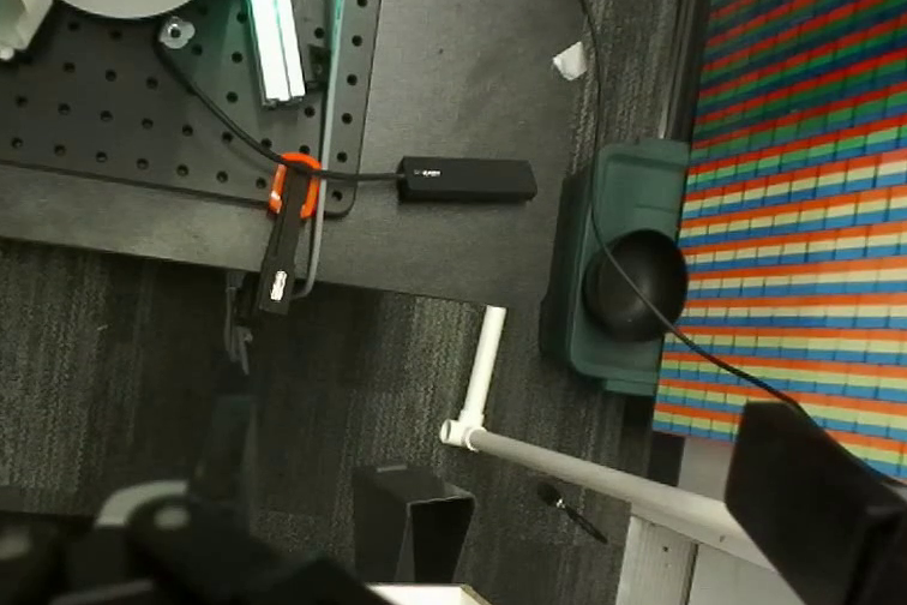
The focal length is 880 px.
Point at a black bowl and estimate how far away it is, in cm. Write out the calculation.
Pixel: (648, 255)
Opposite edges: (635, 231), (635, 341)
Size in pixels = 341 − 231 = 110 px
Actual size ≈ 19.8 cm
Depth = focal length × actual size ÷ size in pixels = 880 × 19.8 ÷ 110 = 158.4 cm
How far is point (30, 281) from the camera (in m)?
1.444
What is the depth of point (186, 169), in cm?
59.5
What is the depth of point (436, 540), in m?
1.300
